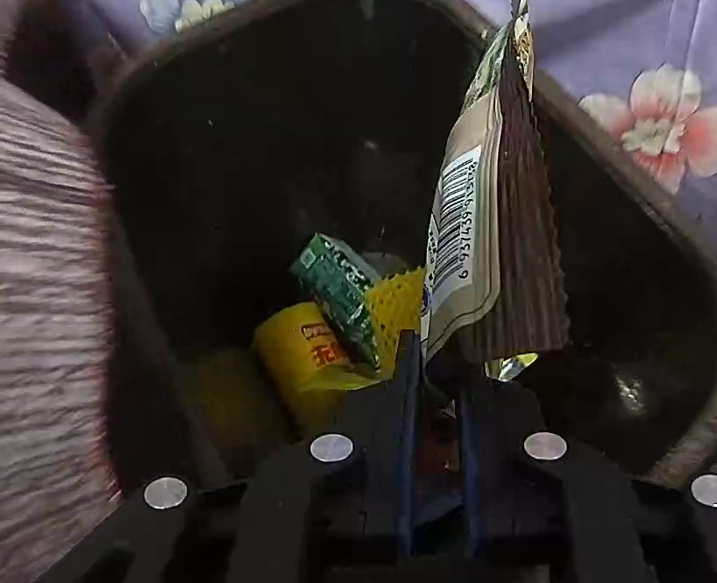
Prompt: Locate a snack wrapper with one point.
Response: column 498, row 222

Prompt: Point to a small green box, then give the depth in inches.
Response: column 337, row 284, 17.4 in

Prompt: Any yellow packet in view?
Response: yes

Prompt: Do you see a dark trash bin anywhere?
Response: yes

